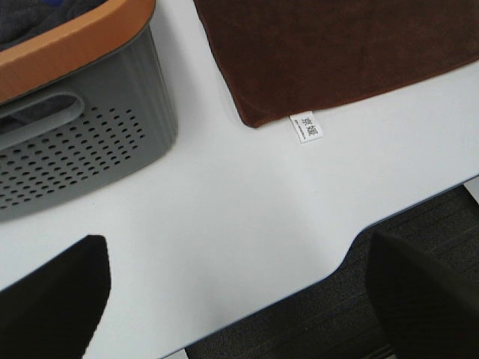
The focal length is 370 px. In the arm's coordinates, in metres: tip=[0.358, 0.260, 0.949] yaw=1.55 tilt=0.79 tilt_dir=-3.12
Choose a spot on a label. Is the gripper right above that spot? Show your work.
Label: pixel (306, 126)
Spot straight below the gripper: (243, 304)
Offset right in the picture ≈ 0.067 m
Offset up in the picture ≈ 0.178 m
Picture right, in the arm's axes = (cos(yaw), sin(yaw)) = (cos(1.55), sin(1.55)) = (0.021, 1.000)
Picture up, in the arm's axes = (-sin(yaw), cos(yaw)) = (-1.000, 0.021)
Move = offset right × picture right + offset up × picture up = 0.067 × (0.021, 1.000) + 0.178 × (-1.000, 0.021) = (-0.177, 0.071) m
Goal = tip + move = (0.358, 0.260) + (-0.177, 0.071) = (0.181, 0.331) m
Distance to move = √((-0.177)² + 0.071²) = 0.191 m
Lined up (within 0.02 m)? 0.191 ≥ 0.02, so no
